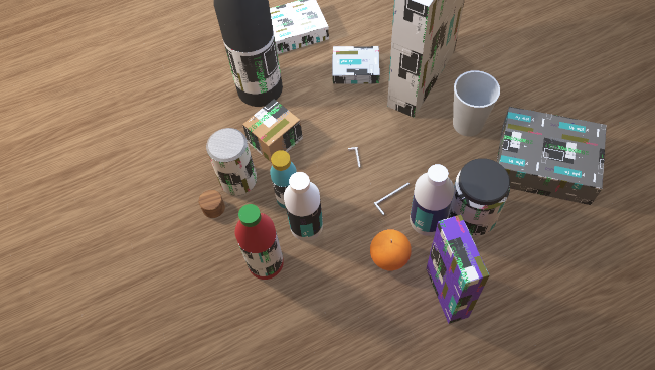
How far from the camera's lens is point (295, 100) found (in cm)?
121.0

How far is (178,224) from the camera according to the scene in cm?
109.2

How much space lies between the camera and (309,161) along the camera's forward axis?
1143 mm

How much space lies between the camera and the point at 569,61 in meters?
1.228

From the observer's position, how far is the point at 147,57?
4.189 ft

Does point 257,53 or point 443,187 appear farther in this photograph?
point 257,53

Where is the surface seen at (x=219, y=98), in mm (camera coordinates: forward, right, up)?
(1220, -207, 168)

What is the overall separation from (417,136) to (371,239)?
0.224 meters

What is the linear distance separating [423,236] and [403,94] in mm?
262

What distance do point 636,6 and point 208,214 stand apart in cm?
96.0

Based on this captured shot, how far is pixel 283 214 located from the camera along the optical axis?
1093mm

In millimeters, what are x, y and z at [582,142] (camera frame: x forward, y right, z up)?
(1068, 432, 73)

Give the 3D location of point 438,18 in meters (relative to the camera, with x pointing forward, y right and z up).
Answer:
(1.013, 0.178, 0.268)

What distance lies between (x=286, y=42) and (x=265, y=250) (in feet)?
1.593

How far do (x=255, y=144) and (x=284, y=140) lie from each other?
0.059 metres

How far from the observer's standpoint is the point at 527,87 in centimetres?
120.2

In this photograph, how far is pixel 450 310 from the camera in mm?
952

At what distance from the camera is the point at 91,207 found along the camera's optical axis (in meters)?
1.116

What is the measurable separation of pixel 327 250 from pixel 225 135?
0.832 ft

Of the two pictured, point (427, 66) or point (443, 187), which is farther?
point (427, 66)
